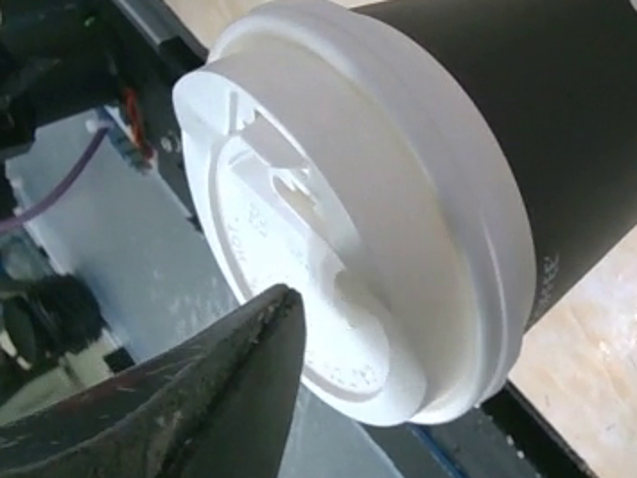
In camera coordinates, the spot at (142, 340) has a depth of 0.830 m.
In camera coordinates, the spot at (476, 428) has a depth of 0.377 m.
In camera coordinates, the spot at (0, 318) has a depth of 3.848 m.
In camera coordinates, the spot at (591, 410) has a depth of 0.298 m.
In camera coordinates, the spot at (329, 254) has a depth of 0.133 m.
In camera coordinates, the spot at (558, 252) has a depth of 0.137 m.
